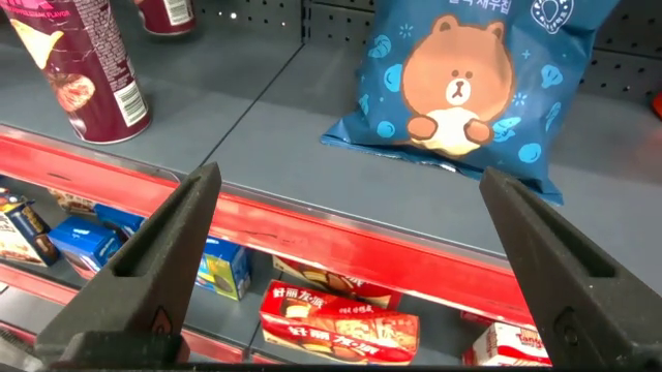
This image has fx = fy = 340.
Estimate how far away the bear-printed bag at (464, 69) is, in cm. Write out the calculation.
True span ≈ 17.2 cm
Edges: (368, 45), (572, 97)
Span in the image = sqrt((572 - 368)^2 + (97 - 45)^2) = 211 px
Depth = focal length * true span / span in the image = 340 * 17.2 / 211 = 27.7 cm
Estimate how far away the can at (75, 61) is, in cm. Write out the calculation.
True span ≈ 6.4 cm
Edges: (47, 79), (120, 36)
Span in the image = sqrt((120 - 47)^2 + (79 - 36)^2) = 85 px
Depth = focal length * true span / span in the image = 340 * 6.4 / 85 = 25.6 cm
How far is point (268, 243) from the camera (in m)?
0.285
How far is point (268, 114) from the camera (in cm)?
35.7
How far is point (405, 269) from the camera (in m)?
0.265
